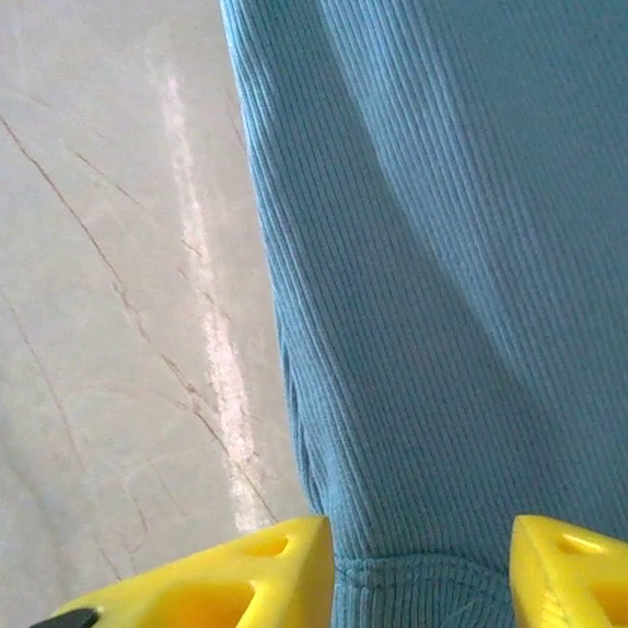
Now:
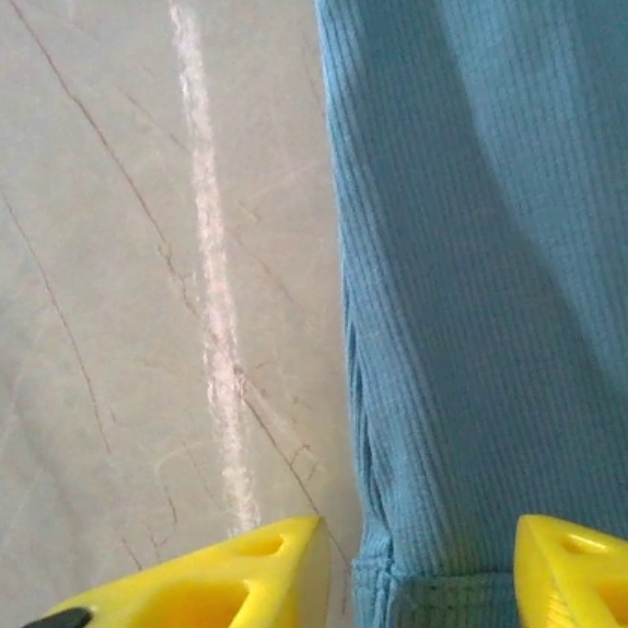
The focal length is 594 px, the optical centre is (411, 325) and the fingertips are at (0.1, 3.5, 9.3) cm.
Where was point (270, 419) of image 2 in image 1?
[222, 432]
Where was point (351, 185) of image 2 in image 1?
[273, 221]
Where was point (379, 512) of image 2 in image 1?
[318, 507]
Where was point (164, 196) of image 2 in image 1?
[116, 240]
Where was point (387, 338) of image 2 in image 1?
[313, 352]
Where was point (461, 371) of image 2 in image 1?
[380, 377]
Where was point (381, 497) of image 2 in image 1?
[319, 494]
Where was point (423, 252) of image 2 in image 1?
[339, 275]
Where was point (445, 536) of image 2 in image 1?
[370, 523]
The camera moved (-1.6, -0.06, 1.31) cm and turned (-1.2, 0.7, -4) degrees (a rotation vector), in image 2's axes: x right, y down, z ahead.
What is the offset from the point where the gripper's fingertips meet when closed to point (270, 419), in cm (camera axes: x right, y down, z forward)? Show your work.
In image 1: (222, 432)
Lens distortion: small
Corrected for the turn = (222, 432) rotated by (1.2, -0.7, 4) degrees = (208, 406)
Shift in x = 208 - 270 = -62 px
Pixels from centre = 208 - 411 = -203 px
Depth = (focal length * move right - pixels from centre * move ahead) / shift = (594 * (-1.6) - (-203) * 1.31) / (-62) = (-950.4 - (-265.93)) / (-62) = -684.47 / (-62) = 11.0 cm
Right of the camera = (x - centre x) * depth / focal length = (270 - 411) * 11.0 / 594 = -2.6 cm
Down from the camera = (y - centre y) * depth / focal length = (419 - 325) * 11.0 / 594 = 1.7 cm
From the fingertips = (right, down, depth) - fingertips = (-2.6, 1.7, 11.0) - (0.1, 3.5, 9.3) = (-2.7, -1.8, 1.7) cm
If I closed now, would that point be between the fingertips? no
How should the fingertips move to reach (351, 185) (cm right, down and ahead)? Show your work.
In image 1: (273, 221)
Lens distortion: small
Corrected for the turn = (273, 221) rotated by (1.2, -0.7, 4) degrees = (273, 198)
Shift in x = 273 - 351 = -78 px
Pixels from centre = 273 - 411 = -138 px
Depth = (focal length * move right - pixels from centre * move ahead) / shift = (594 * (-1.6) - (-138) * 1.31) / (-78) = (-950.4 - (-180.78)) / (-78) = -769.62 / (-78) = 9.9 cm
Right of the camera = (x - centre x) * depth / focal length = (351 - 411) * 9.9 / 594 = -1.0 cm
Down from the camera = (y - centre y) * depth / focal length = (185 - 325) * 9.9 / 594 = -2.3 cm
From the fingertips = (right, down, depth) - fingertips = (-1.0, -2.3, 9.9) - (0.1, 3.5, 9.3) = (-1.1, -5.8, 0.6) cm
If I closed now, would that point be between the fingertips? no
